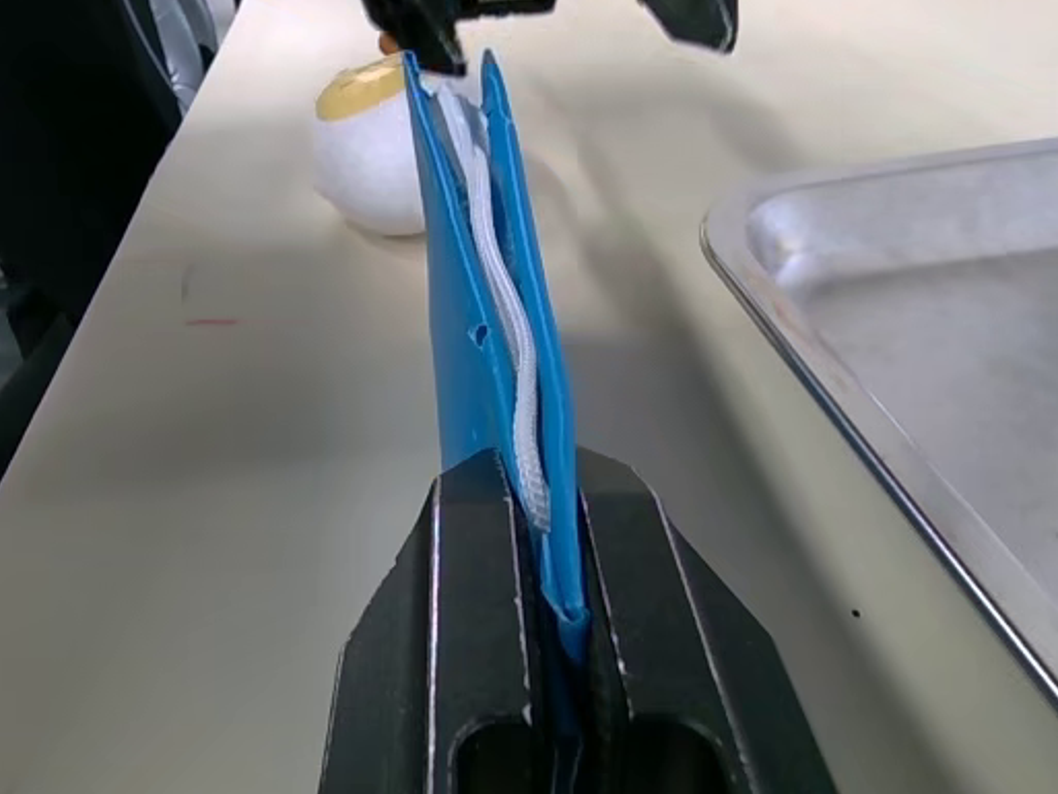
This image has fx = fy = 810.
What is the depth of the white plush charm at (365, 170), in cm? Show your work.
True size ≈ 5.9 cm
Endpoints: (351, 70), (374, 232)
Apparent size = √((374 - 351)² + (232 - 70)²) = 164 px
Distance = focal length × true size / apparent size = 810 × 5.9 / 164 = 29.1 cm
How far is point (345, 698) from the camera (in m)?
0.06
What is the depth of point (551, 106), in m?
0.37
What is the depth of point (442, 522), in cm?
7.4
